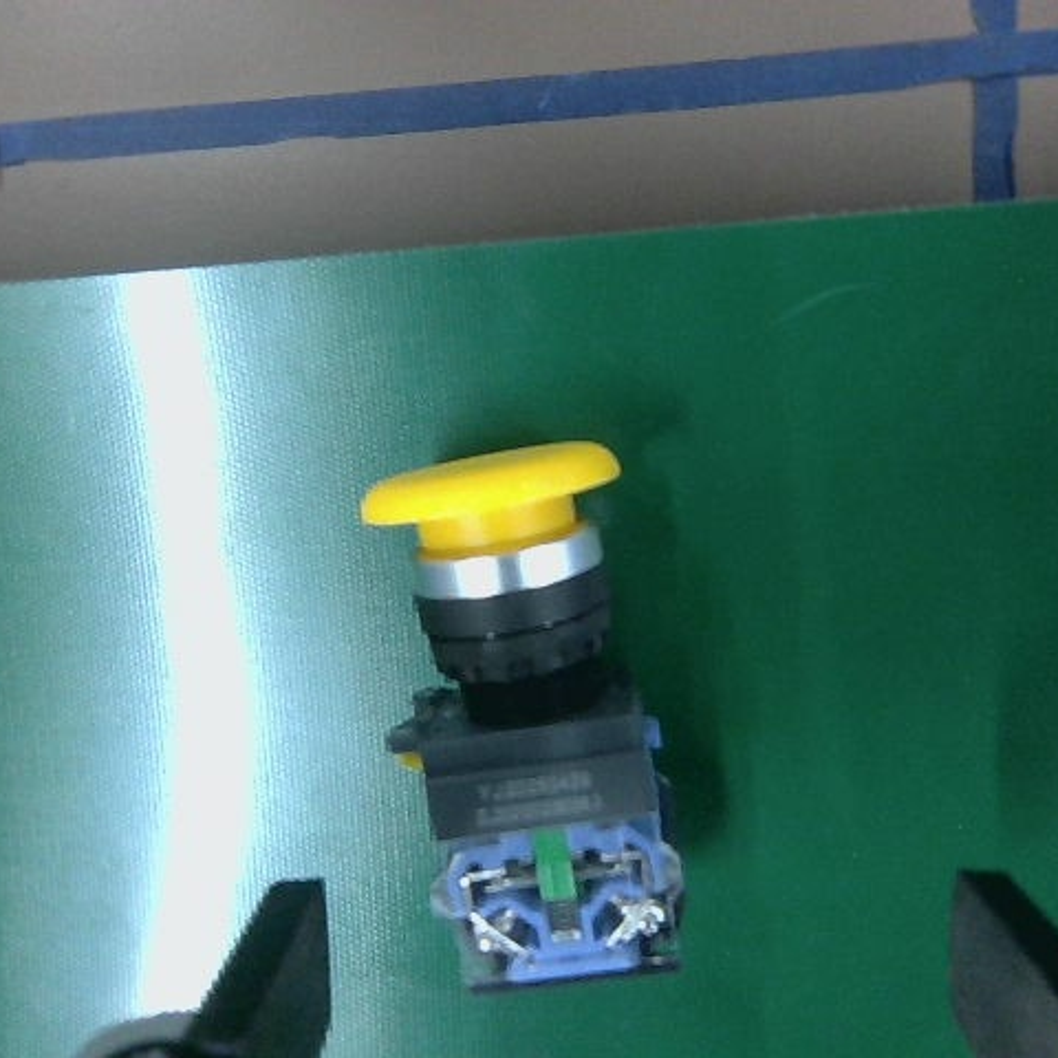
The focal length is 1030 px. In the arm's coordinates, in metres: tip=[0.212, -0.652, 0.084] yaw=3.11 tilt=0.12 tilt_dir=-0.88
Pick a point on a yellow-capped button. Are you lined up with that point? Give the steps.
Yellow-capped button: at (501, 501)
Going straight down, the gripper lands at: (633, 898)
Offset right in the image: about -0.018 m
Offset up in the image: about 0.062 m
Image right, in the arm's axes = (cos(yaw), sin(yaw)) = (cos(3.11), sin(3.11)) = (-1.000, 0.032)
Image up, in the arm's axes = (-sin(yaw), cos(yaw)) = (-0.032, -1.000)
Move = offset right * image right + offset up * image up = -0.018 * (-1.000, 0.032) + 0.062 * (-0.032, -1.000) = (0.016, -0.063) m
Goal = tip + move = (0.212, -0.652) + (0.016, -0.063) = (0.228, -0.715) m
Distance to move = sqrt(0.016^2 + (-0.063)^2) = 0.065 m
Lined up (within 0.02 m)? 0.065 >= 0.02, so no
